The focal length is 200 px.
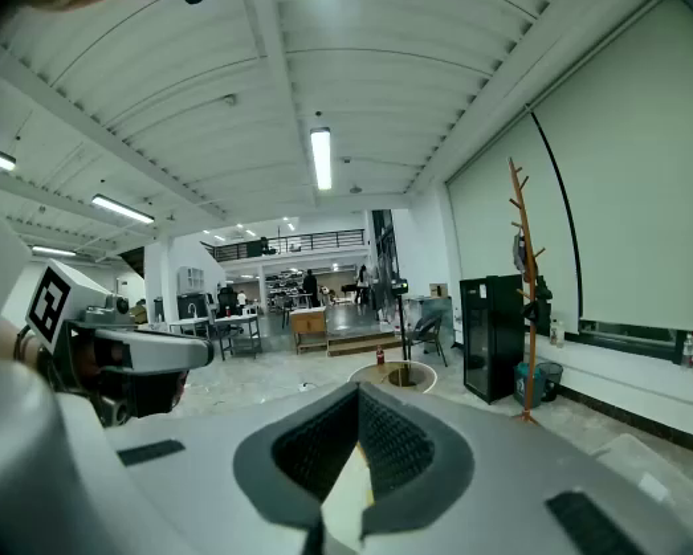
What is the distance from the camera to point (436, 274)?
3107 millimetres

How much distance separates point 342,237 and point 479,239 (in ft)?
10.110

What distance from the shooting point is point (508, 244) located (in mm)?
1779

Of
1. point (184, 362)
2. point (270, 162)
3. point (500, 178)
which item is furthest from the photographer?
point (270, 162)

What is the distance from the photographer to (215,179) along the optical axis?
2.523 m

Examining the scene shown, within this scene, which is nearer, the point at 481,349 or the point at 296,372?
the point at 481,349

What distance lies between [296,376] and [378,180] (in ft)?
10.930

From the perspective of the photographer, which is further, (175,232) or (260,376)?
(175,232)

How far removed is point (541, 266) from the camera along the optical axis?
1.377m

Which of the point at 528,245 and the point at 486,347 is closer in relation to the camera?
the point at 528,245

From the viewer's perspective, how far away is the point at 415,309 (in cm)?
286.6

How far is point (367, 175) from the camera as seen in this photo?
3.070 m

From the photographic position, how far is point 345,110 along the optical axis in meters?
1.712

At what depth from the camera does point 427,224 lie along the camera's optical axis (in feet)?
10.734

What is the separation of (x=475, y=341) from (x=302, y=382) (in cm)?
194.1

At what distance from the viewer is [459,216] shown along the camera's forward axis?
2.629m

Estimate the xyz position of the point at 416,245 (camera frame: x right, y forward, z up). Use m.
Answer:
(1.383, 3.787, 0.638)

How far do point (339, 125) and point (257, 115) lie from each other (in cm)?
86.8

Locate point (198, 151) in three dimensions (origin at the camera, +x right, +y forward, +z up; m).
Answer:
(-1.770, 1.870, 1.497)

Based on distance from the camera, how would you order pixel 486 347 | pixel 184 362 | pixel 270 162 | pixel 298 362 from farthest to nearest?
pixel 298 362
pixel 270 162
pixel 486 347
pixel 184 362

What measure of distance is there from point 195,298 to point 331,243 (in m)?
3.279

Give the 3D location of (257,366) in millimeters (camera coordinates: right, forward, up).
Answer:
(-1429, 2896, -1401)

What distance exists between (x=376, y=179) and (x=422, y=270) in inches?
73.49
